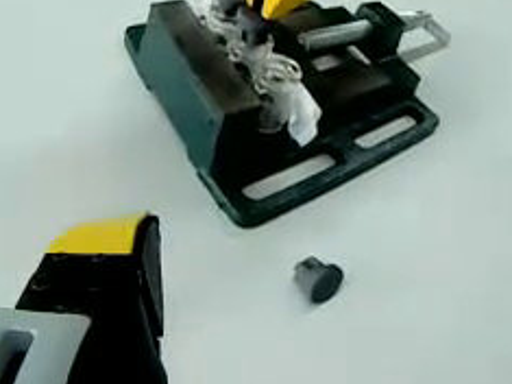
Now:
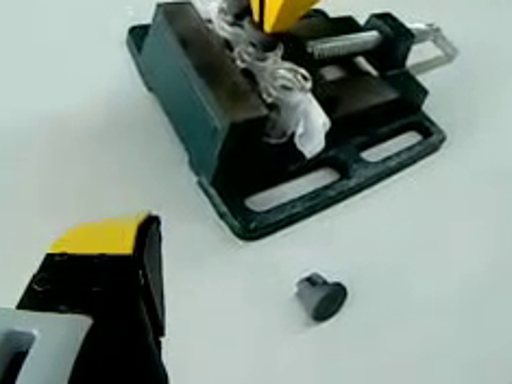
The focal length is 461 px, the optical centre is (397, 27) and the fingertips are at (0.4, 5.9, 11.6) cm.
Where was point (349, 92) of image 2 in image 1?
[342, 81]
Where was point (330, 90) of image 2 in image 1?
[322, 79]
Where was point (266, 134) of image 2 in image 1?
[261, 124]
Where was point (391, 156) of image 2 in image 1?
[385, 141]
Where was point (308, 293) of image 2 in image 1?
[304, 276]
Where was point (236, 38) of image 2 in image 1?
[229, 33]
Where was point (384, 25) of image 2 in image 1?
[374, 14]
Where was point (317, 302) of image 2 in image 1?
[313, 284]
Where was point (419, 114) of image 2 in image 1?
[412, 99]
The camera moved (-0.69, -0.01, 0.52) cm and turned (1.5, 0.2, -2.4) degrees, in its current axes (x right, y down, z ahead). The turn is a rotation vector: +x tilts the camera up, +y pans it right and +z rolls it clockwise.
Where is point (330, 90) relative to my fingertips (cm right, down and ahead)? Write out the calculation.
Match in image 1: (322, 79)
Lens distortion: small
With the camera's turn undone = (322, 79) rotated by (-1.5, -0.2, 2.4) degrees = (318, 88)
Parallax in x = 318 - 330 = -12 px
Pixels from centre = 318 - 397 = -79 px
Depth = (focal length · move right - pixels from centre · move ahead) / parallax = (461 · (-0.69) - (-79) · 0.52) / (-12) = (-318.09 - (-41.08)) / (-12) = -277.01 / (-12) = 23.1 cm
Right of the camera = (x - centre x) · depth / focal length = (330 - 397) · 23.1 / 461 = -3.4 cm
Down from the camera = (y - centre y) · depth / focal length = (90 - 27) · 23.1 / 461 = 3.2 cm
From the fingertips = (right, down, depth) - fingertips = (-3.4, 3.2, 23.1) - (0.4, 5.9, 11.6) = (-3.8, -2.7, 11.5) cm
If I closed now, would that point be between the fingertips? no
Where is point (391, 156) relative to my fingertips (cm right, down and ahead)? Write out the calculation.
Match in image 1: (385, 141)
Lens distortion: small
With the camera's turn undone = (385, 141) rotated by (-1.5, -0.2, 2.4) degrees = (378, 153)
Parallax in x = 378 - 391 = -13 px
Pixels from centre = 378 - 397 = -19 px
Depth = (focal length · move right - pixels from centre · move ahead) / parallax = (461 · (-0.69) - (-19) · 0.52) / (-13) = (-318.09 - (-9.88)) / (-13) = -308.21 / (-13) = 23.7 cm
Right of the camera ≈ -0.3 cm
Down from the camera ≈ 6.8 cm
From the fingertips = (right, down, depth) - fingertips = (-0.3, 6.8, 23.7) - (0.4, 5.9, 11.6) = (-0.7, 0.9, 12.1) cm
If I closed now, would that point be between the fingertips? no
